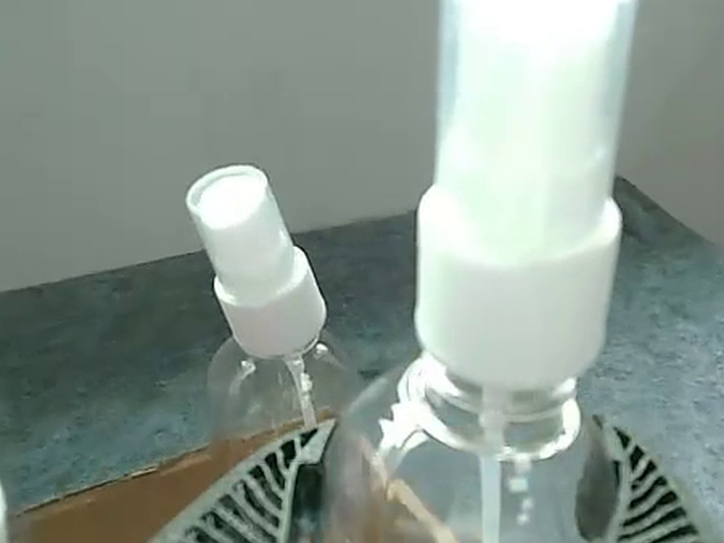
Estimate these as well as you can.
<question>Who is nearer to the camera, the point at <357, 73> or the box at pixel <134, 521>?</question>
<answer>The box at pixel <134, 521>.</answer>
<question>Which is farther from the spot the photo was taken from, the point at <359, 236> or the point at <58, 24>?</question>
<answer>The point at <359, 236>.</answer>
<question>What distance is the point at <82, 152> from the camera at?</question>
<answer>~362 mm.</answer>
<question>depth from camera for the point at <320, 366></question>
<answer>~182 mm.</answer>
